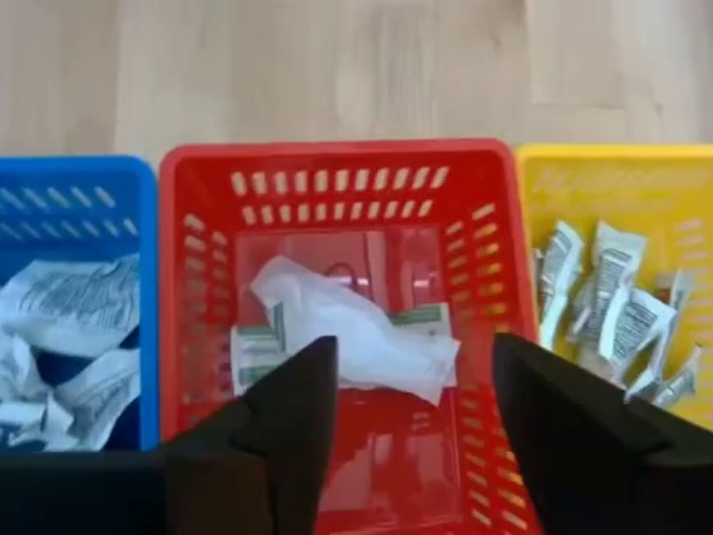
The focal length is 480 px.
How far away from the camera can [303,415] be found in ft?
0.234

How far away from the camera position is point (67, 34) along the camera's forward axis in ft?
0.680

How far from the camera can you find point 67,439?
0.159 m

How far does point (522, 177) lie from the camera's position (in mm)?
157

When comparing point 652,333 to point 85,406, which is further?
point 652,333

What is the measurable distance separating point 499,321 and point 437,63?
0.131m

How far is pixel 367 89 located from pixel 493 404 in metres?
0.146

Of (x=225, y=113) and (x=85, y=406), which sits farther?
(x=225, y=113)

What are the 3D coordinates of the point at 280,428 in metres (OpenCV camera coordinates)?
(-0.010, 0.021, 0.063)

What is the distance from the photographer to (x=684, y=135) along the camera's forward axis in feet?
0.765

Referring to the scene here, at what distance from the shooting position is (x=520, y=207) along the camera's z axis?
0.507 ft

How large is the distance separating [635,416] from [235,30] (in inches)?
8.59

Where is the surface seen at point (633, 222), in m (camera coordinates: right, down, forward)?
(0.126, -0.021, 0.214)

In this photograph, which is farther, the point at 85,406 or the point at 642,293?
the point at 642,293

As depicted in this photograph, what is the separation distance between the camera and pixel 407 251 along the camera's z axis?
0.671 ft

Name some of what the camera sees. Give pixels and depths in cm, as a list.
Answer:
- white packet (354, 341): 17.8 cm

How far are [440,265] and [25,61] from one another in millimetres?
194

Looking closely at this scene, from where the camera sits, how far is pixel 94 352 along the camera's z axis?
0.584ft
